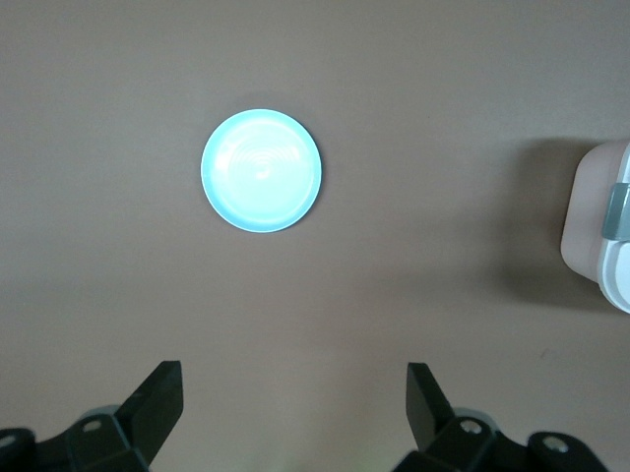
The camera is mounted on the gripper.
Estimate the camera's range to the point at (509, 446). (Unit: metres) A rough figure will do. ~0.10 m.
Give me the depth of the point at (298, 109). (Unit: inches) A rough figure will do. ~23 in.
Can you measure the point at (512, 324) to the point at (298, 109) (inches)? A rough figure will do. ~19 in.
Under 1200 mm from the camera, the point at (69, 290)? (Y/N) Y.
